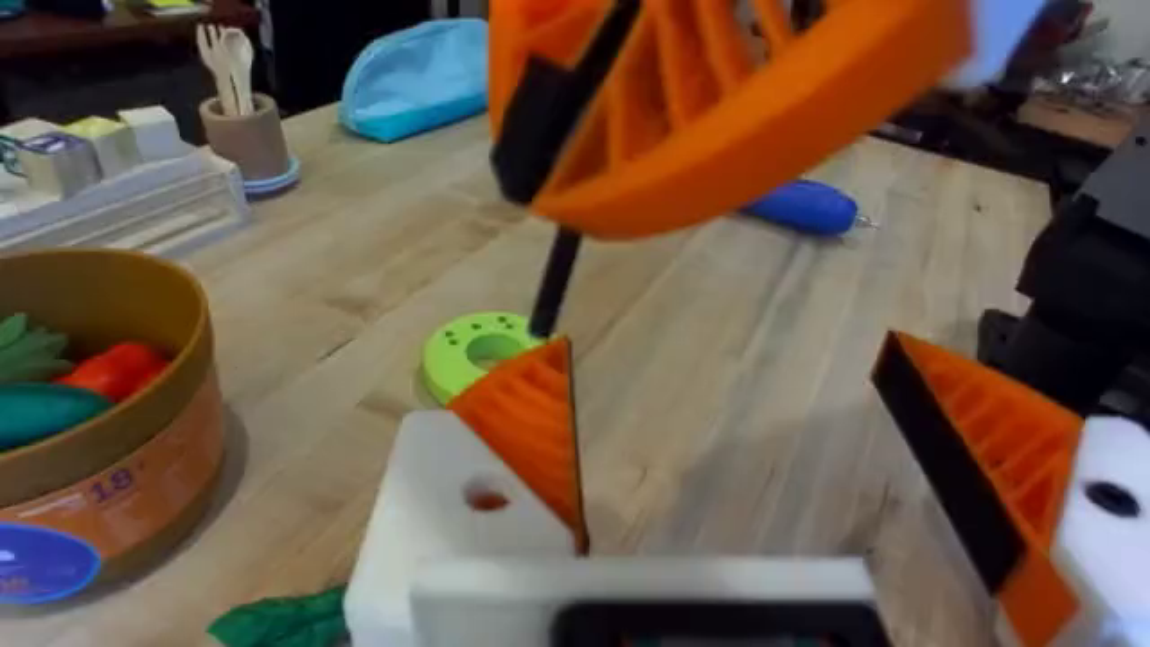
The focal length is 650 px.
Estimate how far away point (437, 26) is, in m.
0.703
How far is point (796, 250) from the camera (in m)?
0.598
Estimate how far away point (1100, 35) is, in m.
1.590
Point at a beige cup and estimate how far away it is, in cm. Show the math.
Position in the image: (245, 137)
Edge pixels: (209, 145), (280, 128)
Size in the image = sqrt((280 - 209)^2 + (145 - 128)^2) = 73 px
Real size: about 5.7 cm
Distance from the camera = focal length * real size / size in the image = 650 * 5.7 / 73 = 50.8 cm
